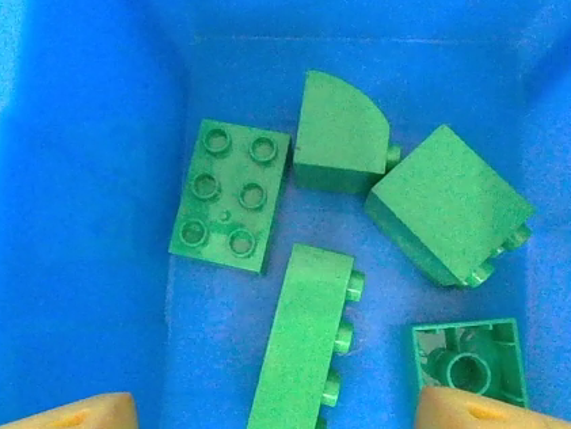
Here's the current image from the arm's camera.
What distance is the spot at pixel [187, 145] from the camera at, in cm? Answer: Approximately 19.6 cm.
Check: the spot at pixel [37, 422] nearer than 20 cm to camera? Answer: yes
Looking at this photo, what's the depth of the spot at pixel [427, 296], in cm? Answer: Approximately 18.5 cm.
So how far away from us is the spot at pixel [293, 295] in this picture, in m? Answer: Around 0.156 m.
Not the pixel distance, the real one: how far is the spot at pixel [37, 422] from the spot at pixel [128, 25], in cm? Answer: It comes to 10.2 cm.
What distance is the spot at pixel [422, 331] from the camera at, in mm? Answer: Around 171 mm.
